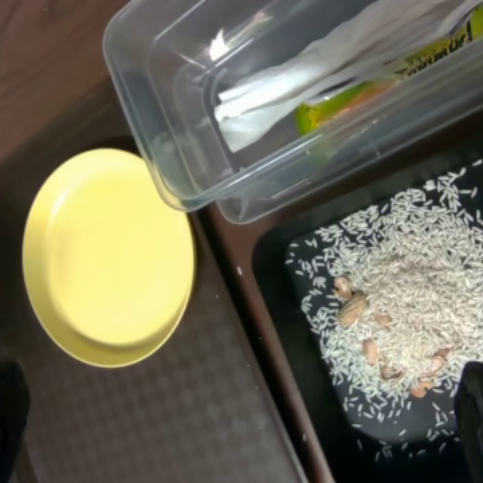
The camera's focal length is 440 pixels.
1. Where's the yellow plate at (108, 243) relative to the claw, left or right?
left
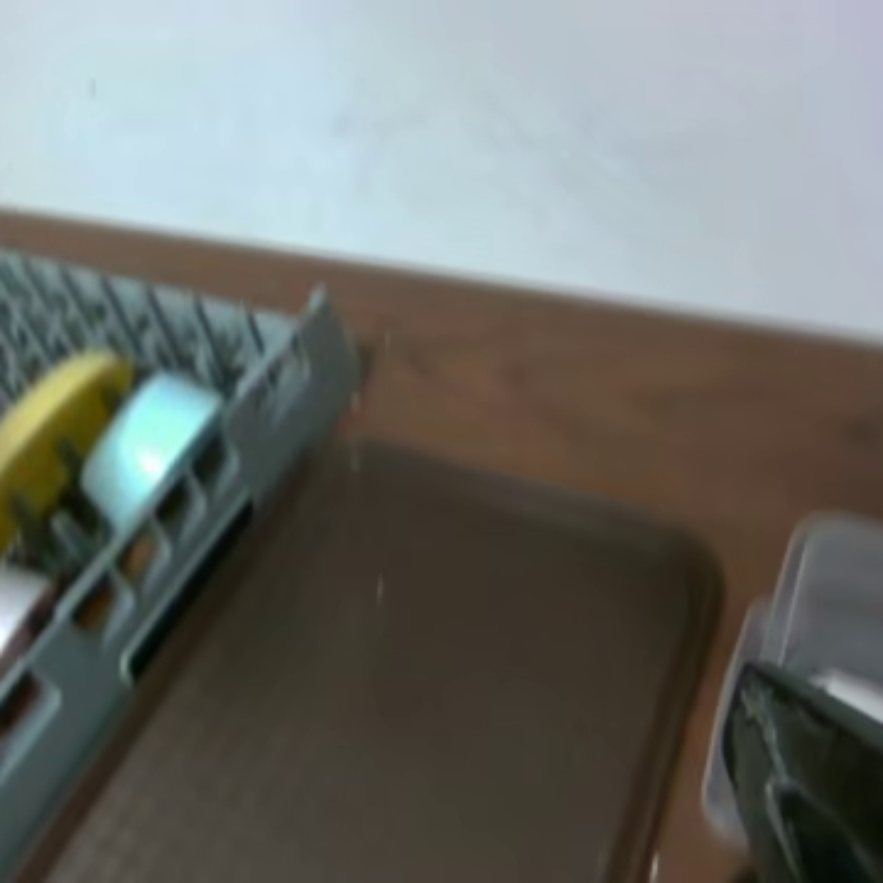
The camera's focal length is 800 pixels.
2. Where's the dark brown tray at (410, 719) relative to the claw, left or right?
right
